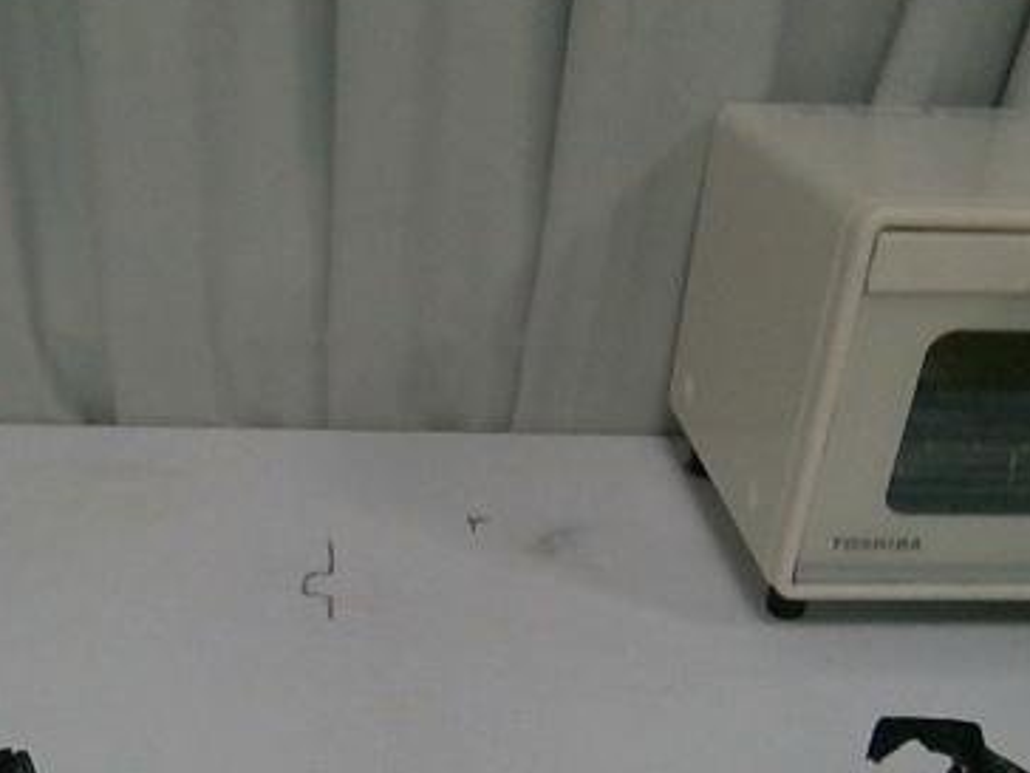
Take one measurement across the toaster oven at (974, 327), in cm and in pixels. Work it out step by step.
Real size ≈ 23.5 cm
Opposite edges: (974, 114), (974, 598)
Apparent size = 598 - 114 = 484 px
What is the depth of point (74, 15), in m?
0.551
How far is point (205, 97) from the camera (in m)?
0.571
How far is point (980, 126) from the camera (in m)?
0.542
